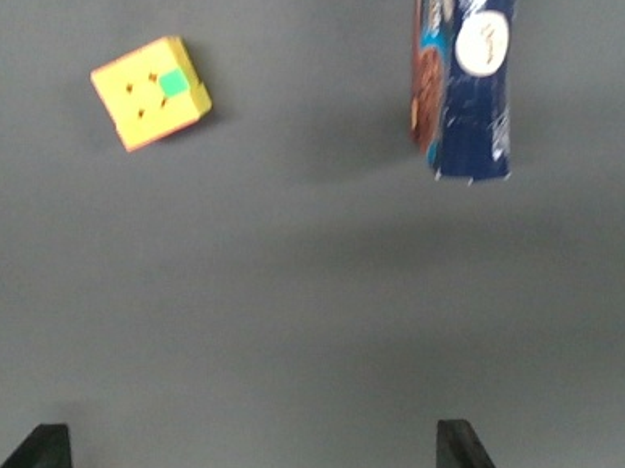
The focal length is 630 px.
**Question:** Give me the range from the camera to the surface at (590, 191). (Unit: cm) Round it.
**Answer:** 50 cm

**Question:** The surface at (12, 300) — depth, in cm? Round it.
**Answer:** 52 cm

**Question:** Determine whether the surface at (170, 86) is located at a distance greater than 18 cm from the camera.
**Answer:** Yes

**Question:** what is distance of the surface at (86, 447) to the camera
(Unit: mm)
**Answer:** 578 mm

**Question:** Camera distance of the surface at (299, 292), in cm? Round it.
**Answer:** 53 cm

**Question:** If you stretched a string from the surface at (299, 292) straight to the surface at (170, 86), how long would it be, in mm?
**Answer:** 204 mm

